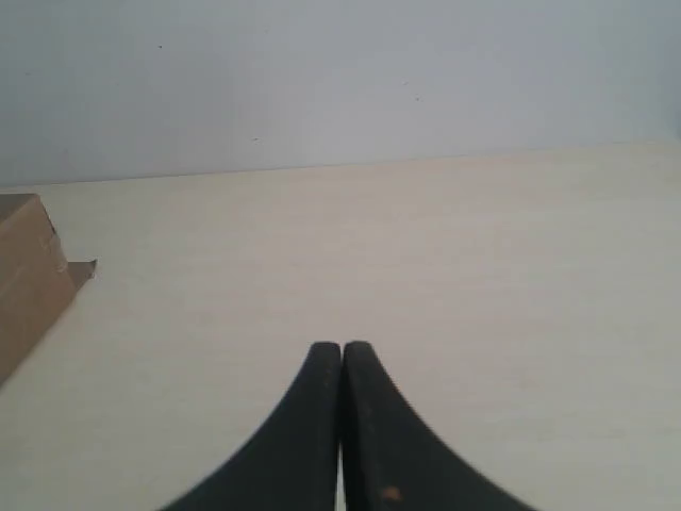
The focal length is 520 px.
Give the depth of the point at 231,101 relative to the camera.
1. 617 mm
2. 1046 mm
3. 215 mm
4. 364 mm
1
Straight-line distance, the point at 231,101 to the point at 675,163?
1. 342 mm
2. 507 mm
2
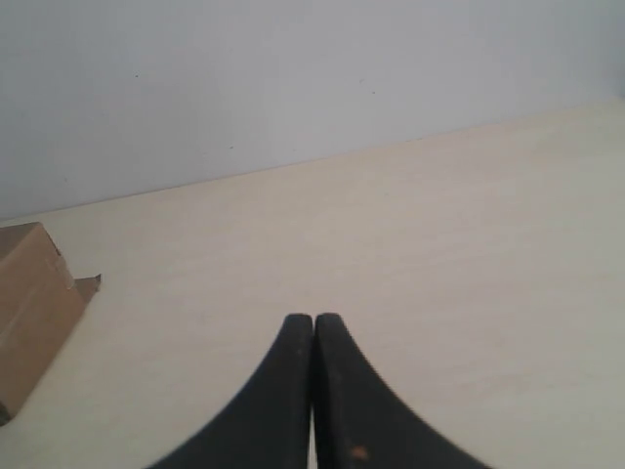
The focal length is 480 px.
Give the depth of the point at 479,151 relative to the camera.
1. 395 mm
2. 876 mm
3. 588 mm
3
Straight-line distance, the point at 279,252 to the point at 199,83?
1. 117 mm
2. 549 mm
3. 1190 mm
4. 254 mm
4
